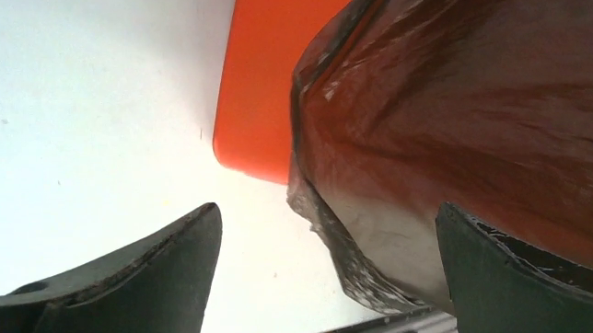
How far forward, along the gripper's axis, is the trash bag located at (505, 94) from the tips of the jaws (cm)? A rough figure will do.

approx. 5cm

Would you need to slide right to line up with the trash bag? Answer yes or no.

yes

